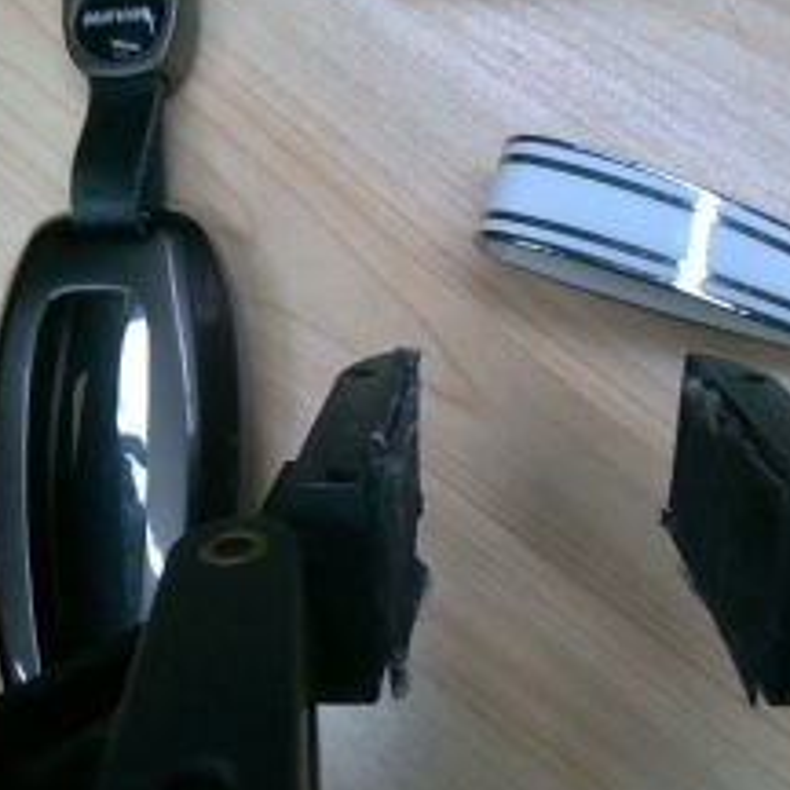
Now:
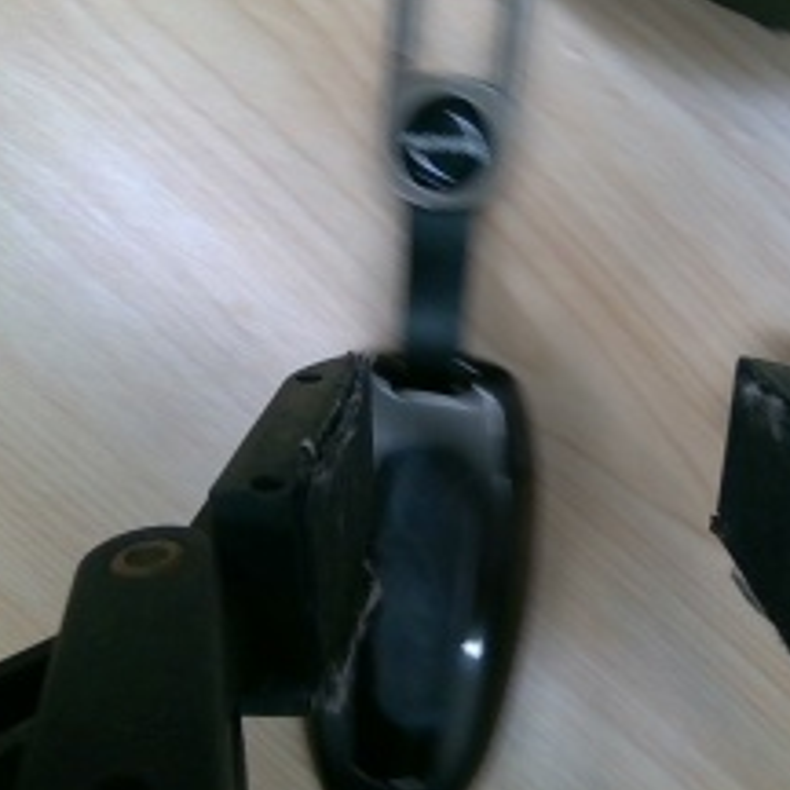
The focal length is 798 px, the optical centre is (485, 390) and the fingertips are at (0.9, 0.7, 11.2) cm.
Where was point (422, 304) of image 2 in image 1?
[89, 161]
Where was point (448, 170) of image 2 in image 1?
[126, 41]
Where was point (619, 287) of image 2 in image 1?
[320, 146]
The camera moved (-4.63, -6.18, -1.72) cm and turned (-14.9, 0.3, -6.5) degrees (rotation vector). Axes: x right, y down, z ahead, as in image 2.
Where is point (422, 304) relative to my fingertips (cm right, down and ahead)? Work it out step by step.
Match in image 1: (89, 161)
Lens distortion: small
Without the rotation = (89, 161) rotated by (14.9, -0.3, 6.5) degrees = (77, -141)
Disparity in y = -141 - 304 = -445 px
Pixels from centre = -141 - 390 = -531 px
Depth = (focal length * move down - pixels from centre * move ahead) / disparity = (798 * (-6.18) - (-531) * (-1.72)) / (-445) = (-4931.64 - 913.32) / (-445) = -5844.96 / (-445) = 13.1 cm
Right of the camera = (x - centre x) * depth / focal length = (422 - 485) * 13.1 / 798 = -1.0 cm
Down from the camera = (y - centre y) * depth / focal length = (304 - 390) * 13.1 / 798 = -1.4 cm
From the fingertips = (right, down, depth) - fingertips = (-1.0, -1.4, 13.1) - (0.9, 0.7, 11.2) = (-1.9, -2.1, 1.9) cm
Is that point where the fingertips would close? no
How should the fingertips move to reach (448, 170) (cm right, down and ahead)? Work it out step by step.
Match in image 1: (126, 41)
Lens distortion: small
Without the rotation = (126, 41) rotated by (14.9, -0.3, 6.5) degrees = (119, -296)
Disparity in y = -296 - 170 = -466 px
Pixels from centre = -296 - 390 = -686 px
Depth = (focal length * move down - pixels from centre * move ahead) / disparity = (798 * (-6.18) - (-686) * (-1.72)) / (-466) = (-4931.64 - 1179.92) / (-466) = -6111.56 / (-466) = 13.1 cm
Right of the camera = (x - centre x) * depth / focal length = (448 - 485) * 13.1 / 798 = -0.6 cm
Down from the camera = (y - centre y) * depth / focal length = (170 - 390) * 13.1 / 798 = -3.6 cm
From the fingertips = (right, down, depth) - fingertips = (-0.6, -3.6, 13.1) - (0.9, 0.7, 11.2) = (-1.5, -4.3, 1.9) cm
Is that point where the fingertips would close? no
